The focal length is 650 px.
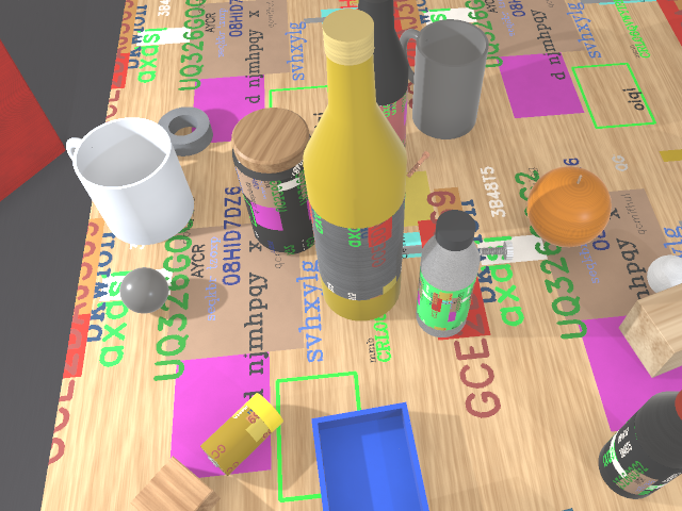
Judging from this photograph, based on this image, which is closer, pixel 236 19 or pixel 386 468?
pixel 386 468

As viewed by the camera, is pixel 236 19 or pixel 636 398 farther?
pixel 236 19

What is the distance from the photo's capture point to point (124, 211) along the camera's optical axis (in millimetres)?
621

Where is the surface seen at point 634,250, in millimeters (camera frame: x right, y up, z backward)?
(295, 5, -634)

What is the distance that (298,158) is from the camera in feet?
1.792

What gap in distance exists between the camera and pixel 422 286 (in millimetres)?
544

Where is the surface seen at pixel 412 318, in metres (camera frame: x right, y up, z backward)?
(0.068, -0.060, -0.606)

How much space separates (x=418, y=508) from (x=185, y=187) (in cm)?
37.8

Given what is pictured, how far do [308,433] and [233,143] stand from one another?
253mm

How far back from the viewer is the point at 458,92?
26.32 inches

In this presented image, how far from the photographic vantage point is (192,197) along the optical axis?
2.265 feet

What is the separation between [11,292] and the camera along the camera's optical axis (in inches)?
58.83

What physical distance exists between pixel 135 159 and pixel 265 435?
12.87 inches

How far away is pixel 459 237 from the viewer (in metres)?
0.480

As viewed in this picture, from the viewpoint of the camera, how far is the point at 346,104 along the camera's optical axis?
0.409m

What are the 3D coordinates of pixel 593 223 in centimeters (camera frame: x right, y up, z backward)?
(23.4, 3.0, -58.9)

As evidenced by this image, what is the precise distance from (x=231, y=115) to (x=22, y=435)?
2.953 feet

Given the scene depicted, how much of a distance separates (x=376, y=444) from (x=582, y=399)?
0.184 meters

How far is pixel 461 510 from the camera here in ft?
1.677
